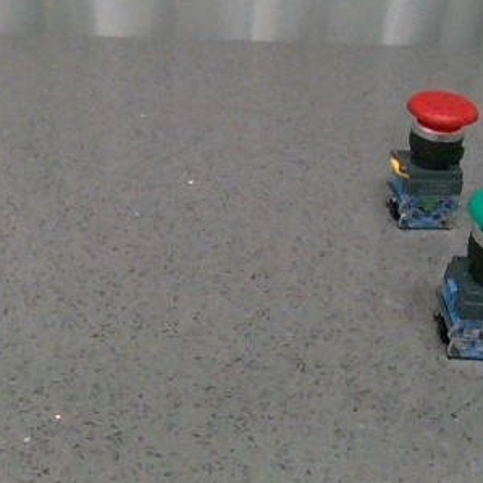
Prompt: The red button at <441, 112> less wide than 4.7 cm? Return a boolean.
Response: true

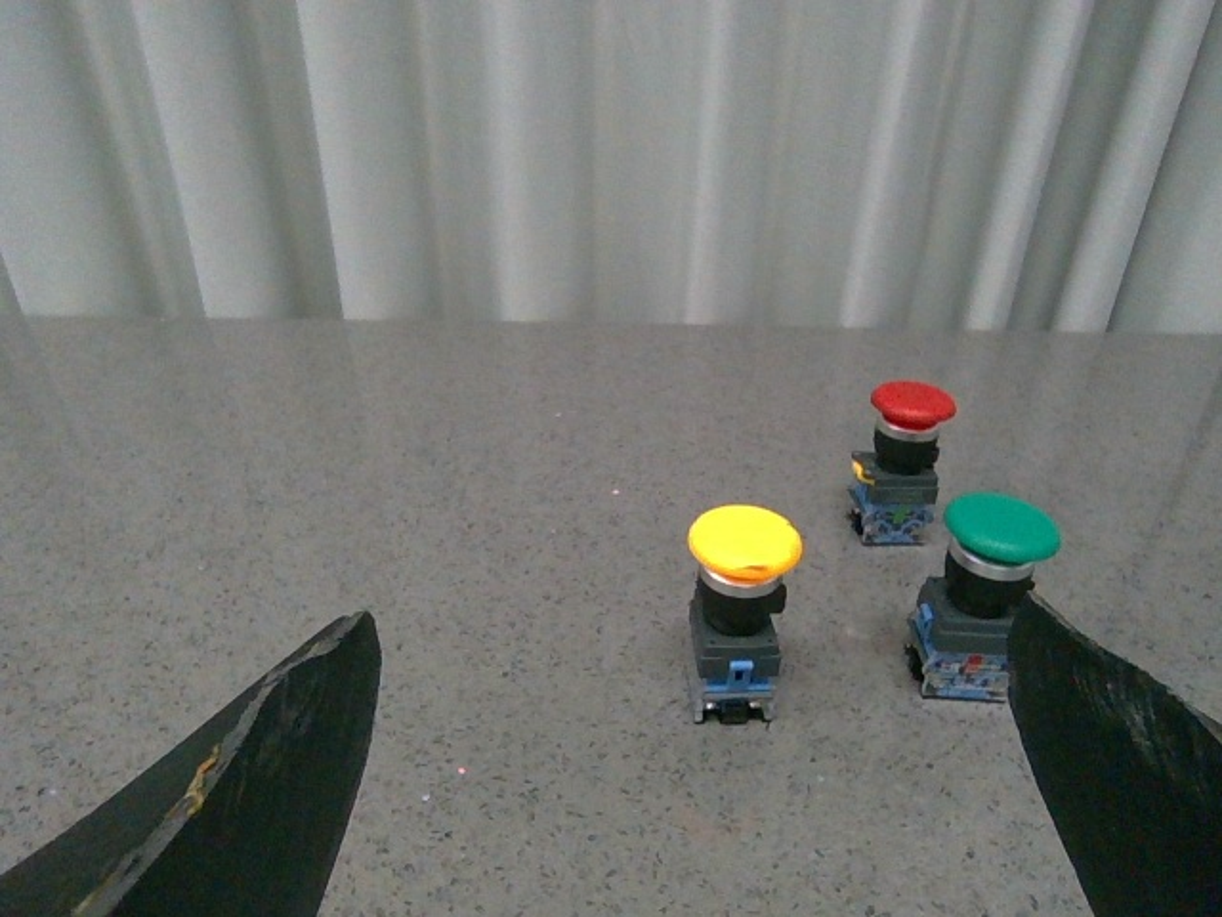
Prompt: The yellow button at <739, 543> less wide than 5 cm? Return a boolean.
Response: true

